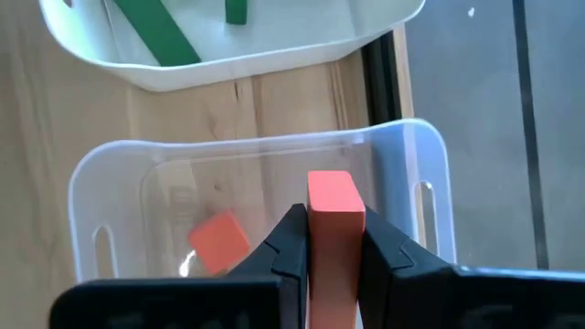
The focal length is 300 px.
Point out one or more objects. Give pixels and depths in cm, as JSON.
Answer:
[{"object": "red bar", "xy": [335, 206], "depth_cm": 8.1}]

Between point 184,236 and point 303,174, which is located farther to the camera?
point 303,174

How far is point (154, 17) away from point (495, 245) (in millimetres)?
1521

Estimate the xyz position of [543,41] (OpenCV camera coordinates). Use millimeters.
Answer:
(1150, -580, 1373)

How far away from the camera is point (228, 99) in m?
0.228

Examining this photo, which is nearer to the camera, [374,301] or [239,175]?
[374,301]

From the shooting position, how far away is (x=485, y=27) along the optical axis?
4.215 feet

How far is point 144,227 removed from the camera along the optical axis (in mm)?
210

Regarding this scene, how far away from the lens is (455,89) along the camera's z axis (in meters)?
1.236

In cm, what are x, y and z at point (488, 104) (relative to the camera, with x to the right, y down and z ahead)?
(83.0, -26.5, 127.7)

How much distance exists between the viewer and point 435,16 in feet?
3.984

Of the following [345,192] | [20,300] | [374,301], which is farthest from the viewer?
[20,300]

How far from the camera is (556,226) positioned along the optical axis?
1.384 meters

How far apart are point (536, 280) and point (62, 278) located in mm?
254

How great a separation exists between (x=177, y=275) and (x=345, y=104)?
7.41 inches

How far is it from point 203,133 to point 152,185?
52 millimetres

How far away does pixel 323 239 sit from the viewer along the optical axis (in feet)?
0.263

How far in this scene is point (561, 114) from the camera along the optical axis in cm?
139.9
